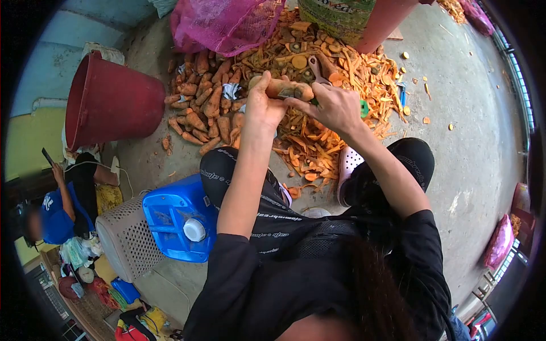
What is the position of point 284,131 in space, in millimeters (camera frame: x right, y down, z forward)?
(43, -158, 689)

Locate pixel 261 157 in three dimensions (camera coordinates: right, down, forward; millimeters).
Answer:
(-20, -23, 280)

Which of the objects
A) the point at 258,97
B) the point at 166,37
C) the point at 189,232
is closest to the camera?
the point at 258,97

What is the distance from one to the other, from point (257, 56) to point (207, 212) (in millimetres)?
595

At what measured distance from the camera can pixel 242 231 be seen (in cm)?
30.5

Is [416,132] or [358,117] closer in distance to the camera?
[358,117]

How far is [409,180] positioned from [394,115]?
53.0cm

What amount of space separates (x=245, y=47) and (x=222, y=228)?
1.957ft

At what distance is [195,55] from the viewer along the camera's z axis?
0.615 metres

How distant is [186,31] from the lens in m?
0.480

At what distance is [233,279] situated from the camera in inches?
8.91

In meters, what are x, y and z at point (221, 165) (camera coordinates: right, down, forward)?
(-0.103, -0.012, 0.328)

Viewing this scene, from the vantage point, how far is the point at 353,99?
0.246 metres

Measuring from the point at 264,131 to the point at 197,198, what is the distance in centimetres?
33.7

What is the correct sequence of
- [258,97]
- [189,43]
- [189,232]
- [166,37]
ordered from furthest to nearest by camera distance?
[166,37] > [189,43] > [189,232] > [258,97]

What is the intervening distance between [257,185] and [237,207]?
5.2cm

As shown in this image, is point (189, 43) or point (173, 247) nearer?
point (173, 247)

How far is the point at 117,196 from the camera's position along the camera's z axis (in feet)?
2.969

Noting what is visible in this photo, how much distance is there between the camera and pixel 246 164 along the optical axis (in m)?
0.280

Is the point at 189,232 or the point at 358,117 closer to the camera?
the point at 358,117

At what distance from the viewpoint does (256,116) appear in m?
0.264

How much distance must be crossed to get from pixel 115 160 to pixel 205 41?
3.520 ft

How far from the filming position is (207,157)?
1.148ft
